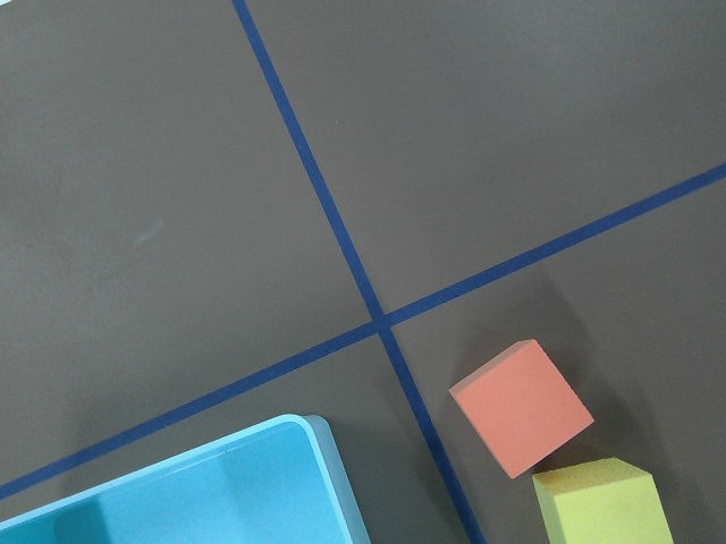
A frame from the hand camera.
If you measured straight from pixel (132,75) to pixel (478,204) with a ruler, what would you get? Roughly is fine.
0.31m
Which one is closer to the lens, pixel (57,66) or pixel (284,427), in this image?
Pixel (284,427)
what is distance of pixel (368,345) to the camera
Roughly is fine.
0.40m
